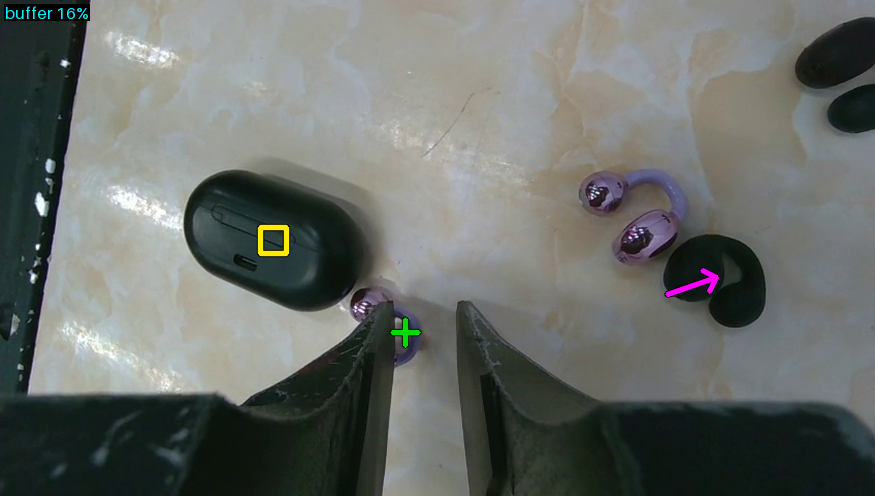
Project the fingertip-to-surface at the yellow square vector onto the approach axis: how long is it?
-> 1.5 centimeters
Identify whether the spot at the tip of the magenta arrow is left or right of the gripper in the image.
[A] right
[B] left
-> A
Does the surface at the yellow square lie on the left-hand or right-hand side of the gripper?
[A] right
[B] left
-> B
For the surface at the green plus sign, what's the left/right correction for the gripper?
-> Left by 0.8 centimeters
